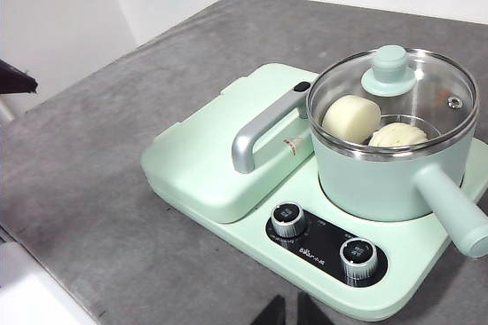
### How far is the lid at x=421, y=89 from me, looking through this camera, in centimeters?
39.6 cm

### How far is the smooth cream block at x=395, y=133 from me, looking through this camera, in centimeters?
38.4 cm

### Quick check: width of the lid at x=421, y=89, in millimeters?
103 mm

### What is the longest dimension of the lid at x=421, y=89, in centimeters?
15.4 cm

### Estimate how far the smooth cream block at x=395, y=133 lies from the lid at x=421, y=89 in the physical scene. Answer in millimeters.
56 mm

